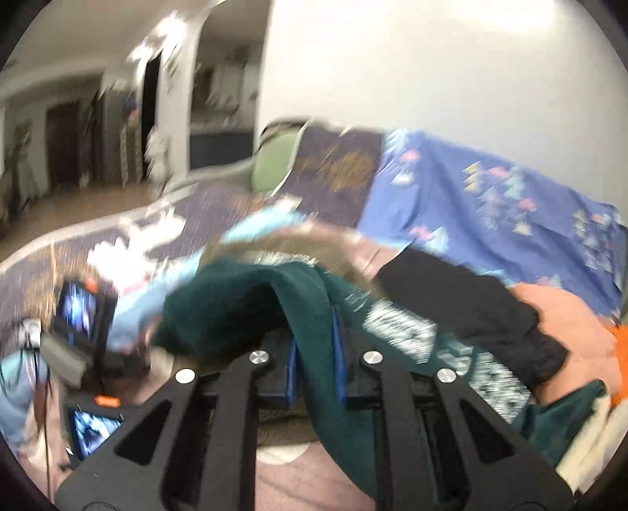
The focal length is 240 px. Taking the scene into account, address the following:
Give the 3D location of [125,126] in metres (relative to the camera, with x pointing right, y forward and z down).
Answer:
(-2.995, 2.574, -1.982)

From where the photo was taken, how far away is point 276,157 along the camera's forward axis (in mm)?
1333

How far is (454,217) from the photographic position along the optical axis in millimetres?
842

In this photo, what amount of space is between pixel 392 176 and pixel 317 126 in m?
0.543

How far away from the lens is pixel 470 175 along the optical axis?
809 millimetres

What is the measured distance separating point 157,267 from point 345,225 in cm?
77.1

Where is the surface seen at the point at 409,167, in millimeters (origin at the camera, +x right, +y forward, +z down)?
(428, 944, -364)

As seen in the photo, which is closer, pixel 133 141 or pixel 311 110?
pixel 311 110

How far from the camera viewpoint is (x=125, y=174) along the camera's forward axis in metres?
2.930

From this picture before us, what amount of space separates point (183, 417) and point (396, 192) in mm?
1030

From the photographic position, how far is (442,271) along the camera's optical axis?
326 mm

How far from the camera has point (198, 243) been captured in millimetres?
577

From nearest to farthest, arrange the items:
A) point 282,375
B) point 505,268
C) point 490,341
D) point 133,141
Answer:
point 282,375
point 490,341
point 505,268
point 133,141

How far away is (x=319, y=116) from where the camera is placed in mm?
1294

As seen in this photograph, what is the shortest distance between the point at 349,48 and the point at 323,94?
1.169 ft

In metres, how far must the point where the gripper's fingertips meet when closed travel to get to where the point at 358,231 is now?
0.882

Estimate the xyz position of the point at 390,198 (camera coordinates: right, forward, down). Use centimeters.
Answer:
(33.0, 95.7, -21.8)

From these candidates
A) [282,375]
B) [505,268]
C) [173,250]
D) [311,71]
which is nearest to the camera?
[282,375]

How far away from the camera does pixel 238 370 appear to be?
0.069 meters

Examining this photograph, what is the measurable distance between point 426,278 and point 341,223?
738 mm

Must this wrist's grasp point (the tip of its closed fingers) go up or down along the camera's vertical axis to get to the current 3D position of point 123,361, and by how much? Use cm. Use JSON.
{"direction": "down", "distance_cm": 11.4}

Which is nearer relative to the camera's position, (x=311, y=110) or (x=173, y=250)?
(x=173, y=250)

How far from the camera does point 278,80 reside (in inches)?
55.99

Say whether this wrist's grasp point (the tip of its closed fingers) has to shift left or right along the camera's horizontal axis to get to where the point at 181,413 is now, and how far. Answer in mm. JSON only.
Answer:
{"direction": "left", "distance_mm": 36}

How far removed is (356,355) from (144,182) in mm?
4301

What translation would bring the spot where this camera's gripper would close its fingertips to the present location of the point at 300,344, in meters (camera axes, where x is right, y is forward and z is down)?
(-0.005, -0.036, 0.005)

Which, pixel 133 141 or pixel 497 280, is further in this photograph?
pixel 133 141
